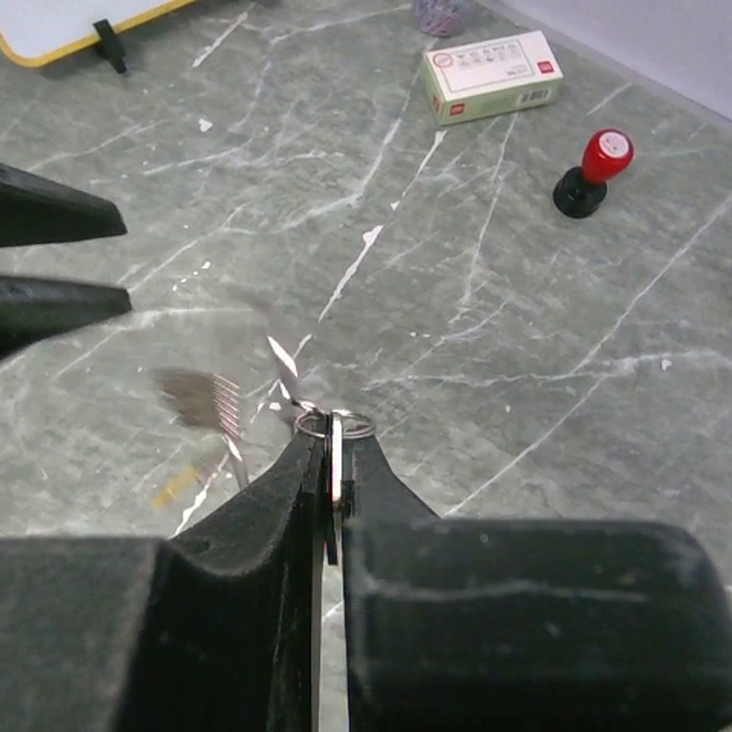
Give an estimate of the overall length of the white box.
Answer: 11.8 centimeters
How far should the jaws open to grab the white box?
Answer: 6.2 centimeters
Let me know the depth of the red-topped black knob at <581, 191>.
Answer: 49.9 centimeters
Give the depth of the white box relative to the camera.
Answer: 51.6 centimeters
